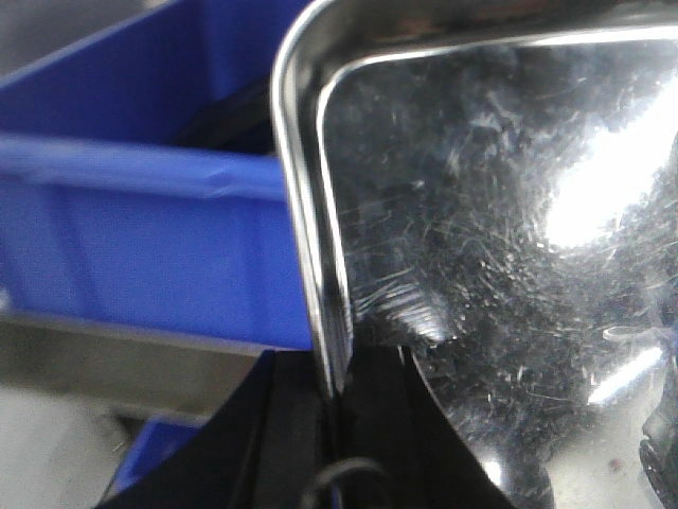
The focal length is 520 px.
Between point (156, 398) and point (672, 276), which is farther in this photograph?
point (156, 398)

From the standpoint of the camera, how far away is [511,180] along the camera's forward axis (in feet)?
0.441

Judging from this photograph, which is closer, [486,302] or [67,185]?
[486,302]

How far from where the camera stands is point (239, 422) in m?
0.083

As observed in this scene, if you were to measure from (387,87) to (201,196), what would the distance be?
0.200 m

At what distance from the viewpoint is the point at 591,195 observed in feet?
0.444

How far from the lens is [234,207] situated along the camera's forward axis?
0.329 meters

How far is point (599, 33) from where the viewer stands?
130 mm

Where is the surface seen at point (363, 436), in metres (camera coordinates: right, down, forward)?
(0.006, 0.031, 0.079)

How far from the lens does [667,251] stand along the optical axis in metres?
0.144

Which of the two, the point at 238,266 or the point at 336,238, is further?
the point at 238,266

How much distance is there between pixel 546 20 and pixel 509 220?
50 mm

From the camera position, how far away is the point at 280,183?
29.6cm

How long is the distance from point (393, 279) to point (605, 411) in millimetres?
77

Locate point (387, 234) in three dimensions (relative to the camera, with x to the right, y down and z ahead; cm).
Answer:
(1.6, 0.1, 13.6)

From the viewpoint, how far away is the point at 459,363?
147 millimetres

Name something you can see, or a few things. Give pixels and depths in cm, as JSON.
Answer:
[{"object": "silver tray", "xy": [477, 212], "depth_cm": 13.8}]

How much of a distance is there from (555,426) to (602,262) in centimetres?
5.0
